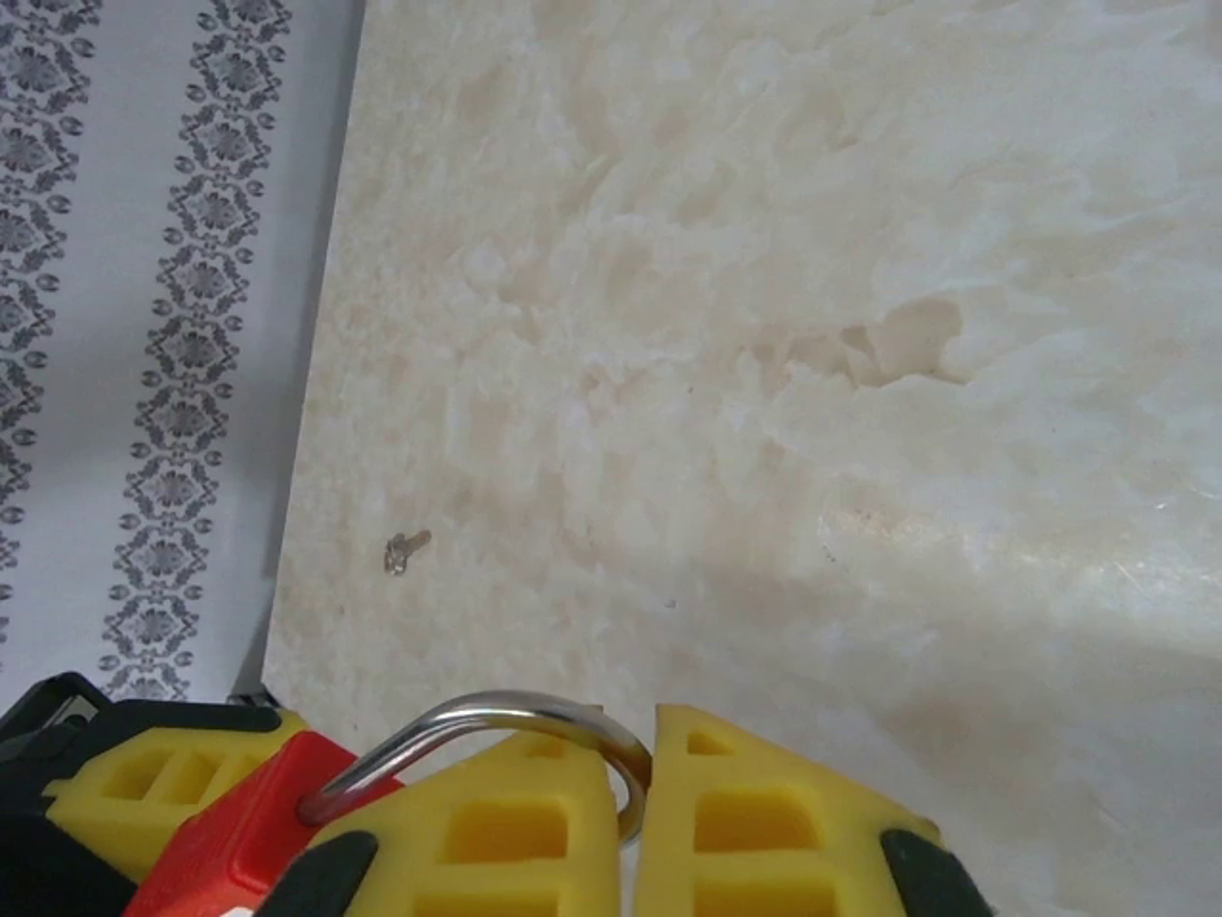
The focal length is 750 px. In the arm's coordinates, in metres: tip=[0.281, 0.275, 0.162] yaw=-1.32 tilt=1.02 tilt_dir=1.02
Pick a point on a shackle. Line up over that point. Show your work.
Shackle: at (480, 719)
Where the gripper would land: (1055, 680)
Error right in the image ≈ 0.001 m
Error up in the image ≈ 0.005 m, ignoring height (the point only appears below the landing spot because of the viewpoint)
Image right, in the arm's axes = (cos(yaw), sin(yaw)) = (cos(-1.32), sin(-1.32)) = (0.248, -0.969)
Image up, in the arm's axes = (-sin(yaw), cos(yaw)) = (0.969, 0.248)
Move = error right · image right + error up · image up = 0.001 · (0.248, -0.969) + 0.005 · (0.969, 0.248) = (0.005, 0.000) m
Goal = tip + move = (0.281, 0.275) + (0.005, 0.000) = (0.286, 0.275) m
Length of the move = √(0.005² + 0.000²) = 0.005 m
Lined up already (within 0.02 m)? 0.005 < 0.02, so yes
